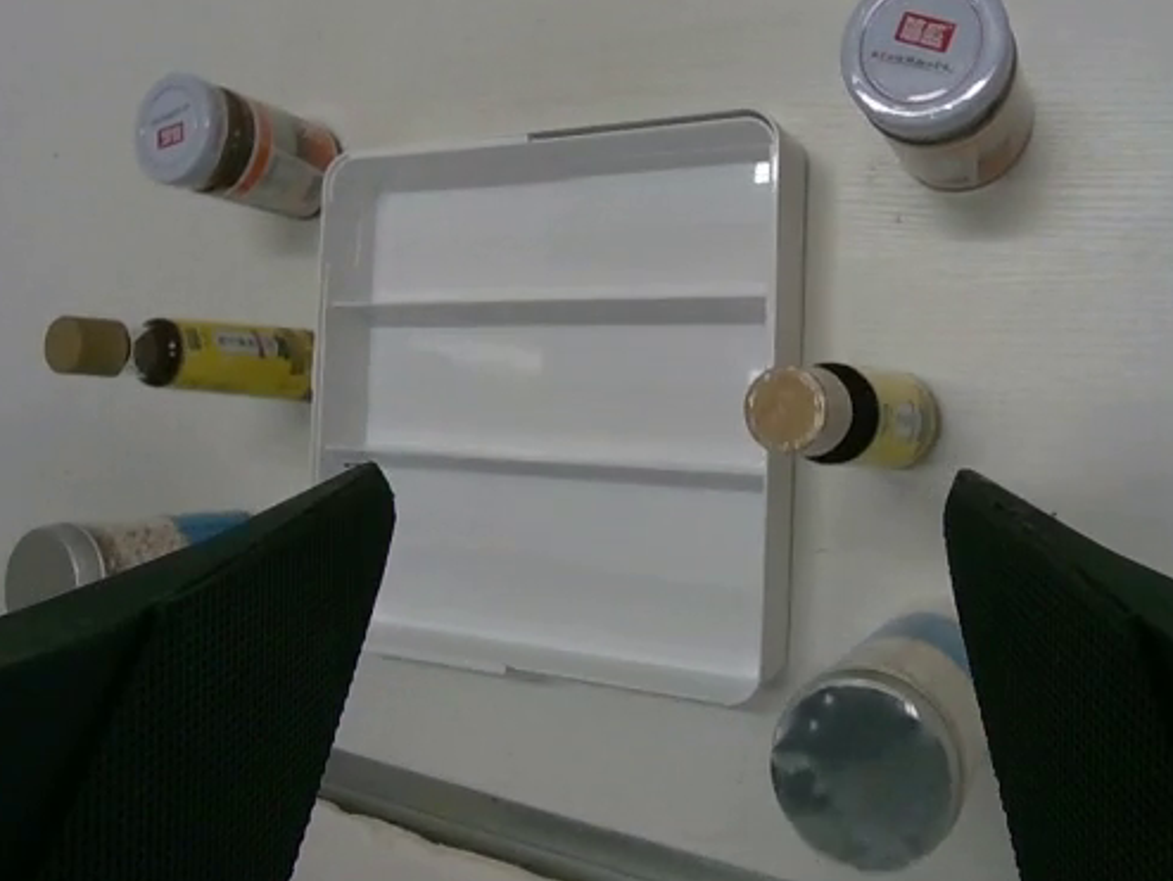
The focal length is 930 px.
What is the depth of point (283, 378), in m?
0.54
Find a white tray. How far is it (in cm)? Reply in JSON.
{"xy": [554, 312], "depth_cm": 49.7}
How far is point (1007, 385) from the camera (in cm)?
40.6
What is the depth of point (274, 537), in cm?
11.0
